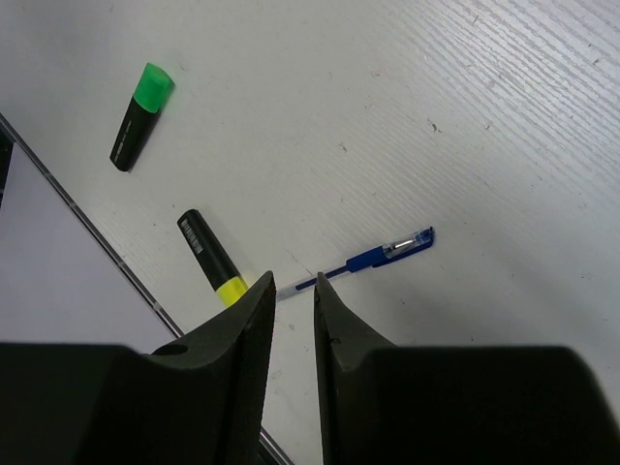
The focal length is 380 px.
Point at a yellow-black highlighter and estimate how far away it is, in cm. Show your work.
Position in the image: (225, 278)
Endpoints: (199, 264), (223, 250)
Size in pixels = √((223 - 199)² + (264 - 250)²) = 28 px
True size ≈ 2.4 cm
Depth = focal length · true size / size in pixels = 380 · 2.4 / 28 = 32.6 cm
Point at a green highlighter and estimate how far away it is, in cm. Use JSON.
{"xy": [156, 86], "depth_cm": 31.8}
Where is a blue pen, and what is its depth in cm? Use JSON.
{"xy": [386, 254], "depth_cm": 25.9}
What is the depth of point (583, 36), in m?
0.194
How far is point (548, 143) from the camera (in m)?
0.209
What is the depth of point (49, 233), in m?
0.462
